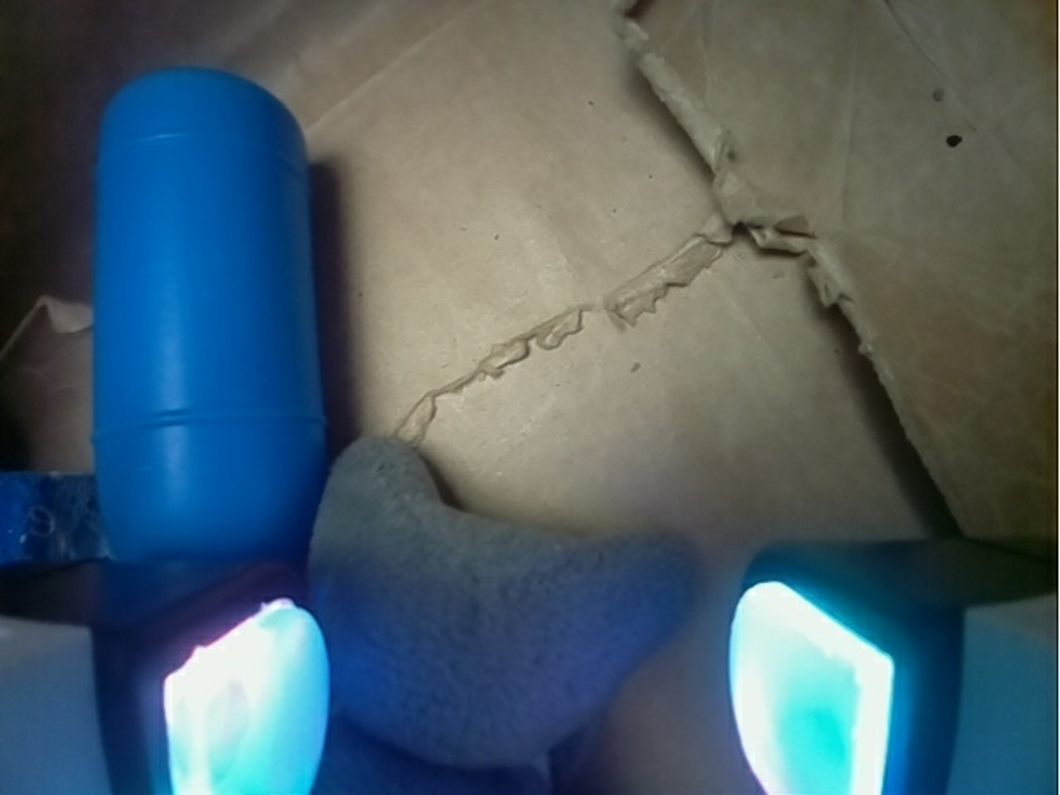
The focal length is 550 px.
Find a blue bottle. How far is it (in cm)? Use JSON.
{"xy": [211, 459], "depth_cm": 7.3}
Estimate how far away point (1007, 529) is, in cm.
7.7
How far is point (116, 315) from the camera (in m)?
0.07
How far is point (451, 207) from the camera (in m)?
0.10
